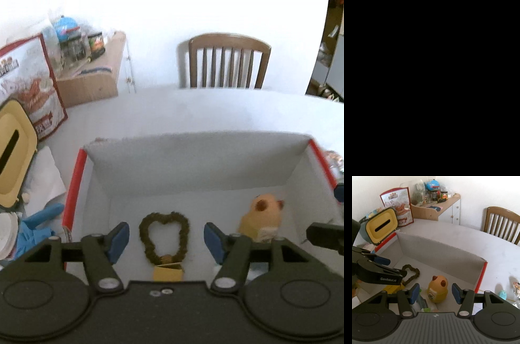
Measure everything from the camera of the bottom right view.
**Depth to the spot at pixel (494,223), please.**
I'd say 81.8 cm.

**Depth to the table @ (501,256), please.**
I'd say 32.7 cm.

**Depth to the teal egg-shaped toy @ (502,295), please.**
I'd say 21.1 cm.

**Depth to the spot at pixel (477,260), please.**
I'd say 19.9 cm.

**Depth to the spot at pixel (480,241), please.**
I'd say 39.0 cm.

